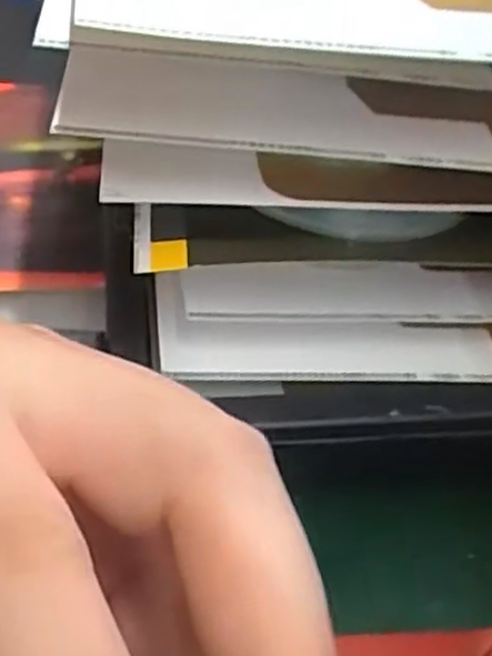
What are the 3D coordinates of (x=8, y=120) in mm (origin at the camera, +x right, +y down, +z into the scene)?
(-179, -157, 609)

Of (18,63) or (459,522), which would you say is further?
(18,63)

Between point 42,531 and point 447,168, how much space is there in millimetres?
196

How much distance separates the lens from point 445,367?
343mm

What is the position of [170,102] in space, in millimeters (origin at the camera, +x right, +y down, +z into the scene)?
(-23, -68, 244)

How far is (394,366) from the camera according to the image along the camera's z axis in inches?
13.38

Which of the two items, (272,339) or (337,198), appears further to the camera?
(272,339)

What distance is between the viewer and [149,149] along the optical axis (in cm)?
25.5

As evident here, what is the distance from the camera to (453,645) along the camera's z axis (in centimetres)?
27.8

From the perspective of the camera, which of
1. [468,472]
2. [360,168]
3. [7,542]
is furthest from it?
[468,472]

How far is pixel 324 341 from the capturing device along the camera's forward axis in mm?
338

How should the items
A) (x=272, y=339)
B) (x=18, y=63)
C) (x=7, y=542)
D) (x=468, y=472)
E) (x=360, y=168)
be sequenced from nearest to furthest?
(x=7, y=542)
(x=360, y=168)
(x=272, y=339)
(x=468, y=472)
(x=18, y=63)

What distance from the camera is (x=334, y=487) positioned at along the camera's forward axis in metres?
0.390

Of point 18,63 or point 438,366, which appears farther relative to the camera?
point 18,63

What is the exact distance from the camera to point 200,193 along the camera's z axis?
0.267 meters

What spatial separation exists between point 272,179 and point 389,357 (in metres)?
0.111

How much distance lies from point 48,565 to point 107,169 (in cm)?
17.9

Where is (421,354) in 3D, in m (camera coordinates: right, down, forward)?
(0.075, 0.011, 0.346)

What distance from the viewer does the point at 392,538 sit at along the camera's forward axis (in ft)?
1.305

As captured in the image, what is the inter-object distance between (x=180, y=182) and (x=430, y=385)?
14.3 centimetres

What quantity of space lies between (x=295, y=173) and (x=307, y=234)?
40 mm

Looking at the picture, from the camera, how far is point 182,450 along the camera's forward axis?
0.393 feet
